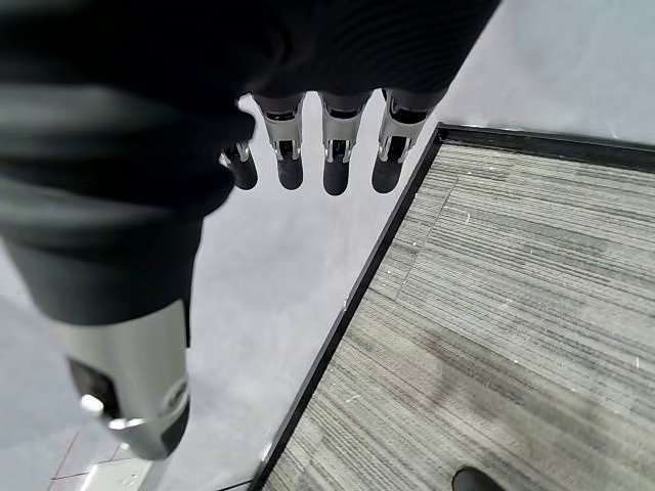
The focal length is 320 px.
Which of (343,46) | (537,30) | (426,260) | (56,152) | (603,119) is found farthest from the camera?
(426,260)

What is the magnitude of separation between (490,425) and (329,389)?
12.88 inches

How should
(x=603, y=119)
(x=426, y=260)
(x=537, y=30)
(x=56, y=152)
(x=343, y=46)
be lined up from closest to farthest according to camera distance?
1. (x=56, y=152)
2. (x=343, y=46)
3. (x=537, y=30)
4. (x=603, y=119)
5. (x=426, y=260)

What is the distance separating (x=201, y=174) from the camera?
63 millimetres

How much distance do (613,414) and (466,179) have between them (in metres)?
0.49

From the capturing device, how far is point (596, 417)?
19.66 inches

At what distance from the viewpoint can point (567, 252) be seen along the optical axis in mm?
585

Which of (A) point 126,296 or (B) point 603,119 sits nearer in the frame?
(A) point 126,296

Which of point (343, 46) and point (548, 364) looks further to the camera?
point (548, 364)

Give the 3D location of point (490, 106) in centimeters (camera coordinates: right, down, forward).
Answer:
(33.8, -29.1, 61.8)

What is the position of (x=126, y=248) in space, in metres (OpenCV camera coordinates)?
(-0.034, -0.002, 0.060)

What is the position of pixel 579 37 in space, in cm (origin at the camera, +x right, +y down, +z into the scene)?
(35.5, -29.7, 42.6)

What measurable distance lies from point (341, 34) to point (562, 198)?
71.7 cm

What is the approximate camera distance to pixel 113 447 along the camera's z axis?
0.46m

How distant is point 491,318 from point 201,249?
1.764 ft

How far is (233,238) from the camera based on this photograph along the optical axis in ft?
1.54

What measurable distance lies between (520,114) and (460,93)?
115mm

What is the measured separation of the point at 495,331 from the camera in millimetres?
608

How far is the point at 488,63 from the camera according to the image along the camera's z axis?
0.54m

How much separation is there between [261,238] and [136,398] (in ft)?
1.43

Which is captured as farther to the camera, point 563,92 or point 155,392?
point 563,92

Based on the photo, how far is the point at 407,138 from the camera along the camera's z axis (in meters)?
0.13

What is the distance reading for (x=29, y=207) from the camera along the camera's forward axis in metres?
0.05
